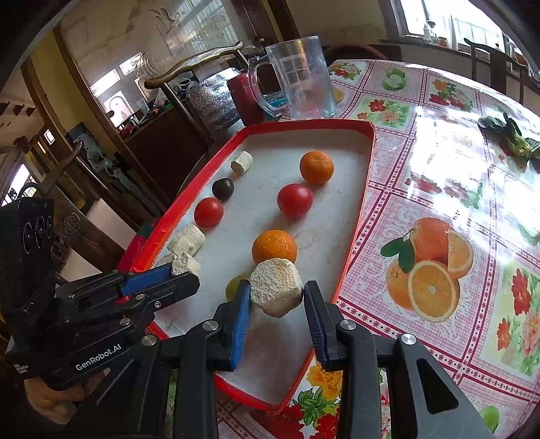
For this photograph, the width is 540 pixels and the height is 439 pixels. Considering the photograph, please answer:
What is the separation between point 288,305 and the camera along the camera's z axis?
0.11 m

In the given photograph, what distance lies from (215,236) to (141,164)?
3.413ft

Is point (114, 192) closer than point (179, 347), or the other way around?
point (179, 347)

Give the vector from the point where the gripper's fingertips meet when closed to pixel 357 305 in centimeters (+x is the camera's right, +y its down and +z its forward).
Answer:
(5.6, 1.5, 0.3)

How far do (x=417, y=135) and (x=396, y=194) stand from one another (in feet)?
0.44

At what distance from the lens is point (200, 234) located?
203mm

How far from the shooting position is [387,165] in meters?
0.20

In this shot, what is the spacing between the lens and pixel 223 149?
0.926 ft

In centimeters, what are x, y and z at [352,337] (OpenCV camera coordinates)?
(3.0, 4.1, 6.9)

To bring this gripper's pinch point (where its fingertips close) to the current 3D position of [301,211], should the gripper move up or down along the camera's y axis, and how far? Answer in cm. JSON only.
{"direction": "up", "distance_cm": 5.4}

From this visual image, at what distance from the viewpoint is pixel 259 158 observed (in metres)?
0.28

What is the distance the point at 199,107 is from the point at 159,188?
665 millimetres

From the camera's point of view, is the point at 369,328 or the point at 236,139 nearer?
the point at 369,328

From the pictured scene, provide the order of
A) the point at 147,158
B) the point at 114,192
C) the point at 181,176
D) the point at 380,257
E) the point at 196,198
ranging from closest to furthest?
the point at 380,257 → the point at 196,198 → the point at 114,192 → the point at 147,158 → the point at 181,176

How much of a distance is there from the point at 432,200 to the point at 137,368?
0.24 m

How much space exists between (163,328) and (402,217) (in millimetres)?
245

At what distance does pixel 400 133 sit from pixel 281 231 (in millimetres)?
231

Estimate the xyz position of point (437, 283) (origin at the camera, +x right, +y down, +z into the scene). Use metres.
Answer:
(0.121, 0.038, 0.116)

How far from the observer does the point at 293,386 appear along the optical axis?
0.293 ft

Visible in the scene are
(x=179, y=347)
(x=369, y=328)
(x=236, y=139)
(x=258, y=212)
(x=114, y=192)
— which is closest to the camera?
(x=179, y=347)

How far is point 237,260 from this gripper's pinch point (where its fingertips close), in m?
0.07

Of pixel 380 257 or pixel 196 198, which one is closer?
pixel 380 257

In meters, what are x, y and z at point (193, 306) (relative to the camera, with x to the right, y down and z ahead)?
(-0.075, 0.068, 0.171)

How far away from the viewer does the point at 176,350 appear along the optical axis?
65 millimetres

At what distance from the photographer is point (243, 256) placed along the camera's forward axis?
18.8 cm

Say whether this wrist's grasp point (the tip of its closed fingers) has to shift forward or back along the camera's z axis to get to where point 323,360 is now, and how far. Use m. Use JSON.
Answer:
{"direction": "back", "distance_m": 0.064}

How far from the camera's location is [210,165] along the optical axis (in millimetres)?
267
